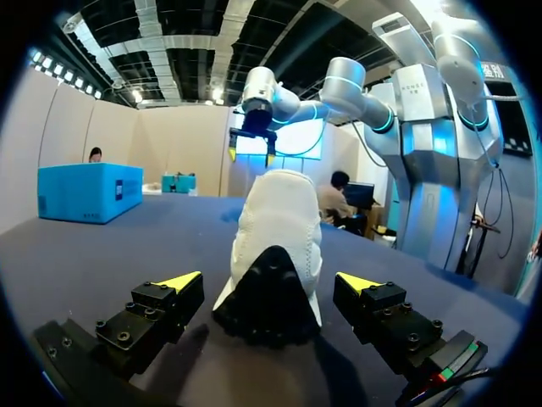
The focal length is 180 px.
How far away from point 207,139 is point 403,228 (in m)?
2.31

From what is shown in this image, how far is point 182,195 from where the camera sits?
3.059 feet

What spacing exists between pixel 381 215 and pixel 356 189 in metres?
0.59

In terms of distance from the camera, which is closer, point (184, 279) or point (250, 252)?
point (184, 279)

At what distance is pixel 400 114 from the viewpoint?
0.43 meters

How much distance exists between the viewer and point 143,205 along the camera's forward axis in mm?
540

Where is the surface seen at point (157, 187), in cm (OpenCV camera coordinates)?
(-115.5, -20.8, 158.9)

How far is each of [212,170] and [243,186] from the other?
0.48m

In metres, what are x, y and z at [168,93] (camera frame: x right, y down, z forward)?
(-2.942, -3.337, 3.837)

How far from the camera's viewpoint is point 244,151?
204.3 centimetres

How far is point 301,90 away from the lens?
12.562ft

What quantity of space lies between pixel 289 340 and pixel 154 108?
287.7cm

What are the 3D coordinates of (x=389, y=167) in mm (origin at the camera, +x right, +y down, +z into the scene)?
(488, -165, 600)

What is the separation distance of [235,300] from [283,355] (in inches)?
2.16

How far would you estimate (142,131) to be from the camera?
190.2cm

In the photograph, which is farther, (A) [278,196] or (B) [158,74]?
(B) [158,74]

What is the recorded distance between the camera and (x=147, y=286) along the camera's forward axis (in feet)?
0.21

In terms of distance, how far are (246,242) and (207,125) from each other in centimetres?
244.7

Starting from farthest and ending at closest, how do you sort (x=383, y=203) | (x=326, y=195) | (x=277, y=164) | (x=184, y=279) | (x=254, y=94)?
(x=383, y=203)
(x=277, y=164)
(x=326, y=195)
(x=254, y=94)
(x=184, y=279)

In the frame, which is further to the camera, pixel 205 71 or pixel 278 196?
pixel 205 71

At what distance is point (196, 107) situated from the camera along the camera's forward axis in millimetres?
2035

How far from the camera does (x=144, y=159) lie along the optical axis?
196.8 centimetres

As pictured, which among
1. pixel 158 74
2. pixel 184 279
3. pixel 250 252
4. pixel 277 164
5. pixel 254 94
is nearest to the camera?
pixel 184 279
